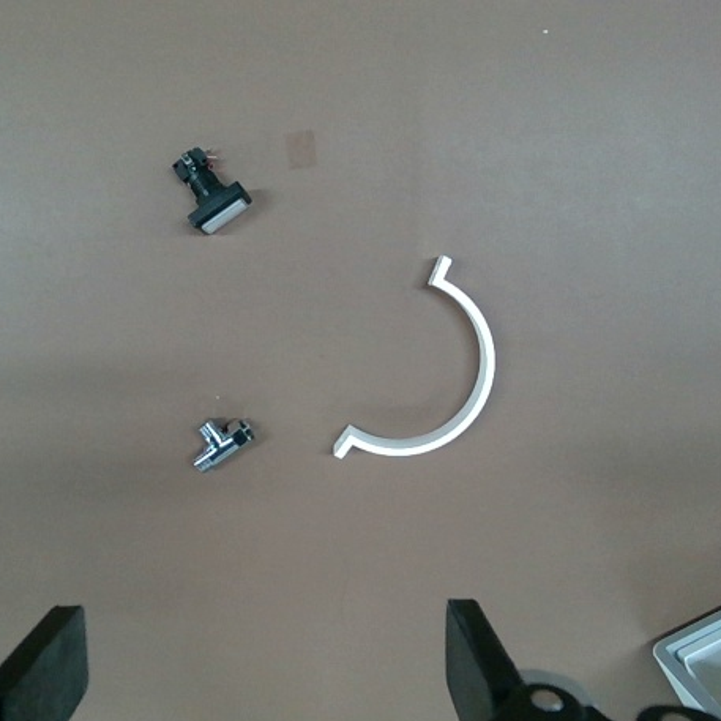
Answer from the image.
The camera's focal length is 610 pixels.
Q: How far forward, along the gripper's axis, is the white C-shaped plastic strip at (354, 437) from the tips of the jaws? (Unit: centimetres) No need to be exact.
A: 38
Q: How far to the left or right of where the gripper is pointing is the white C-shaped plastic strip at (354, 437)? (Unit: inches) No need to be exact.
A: right 2
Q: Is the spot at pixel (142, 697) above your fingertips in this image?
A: no
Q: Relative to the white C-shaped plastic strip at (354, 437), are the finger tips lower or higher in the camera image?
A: lower
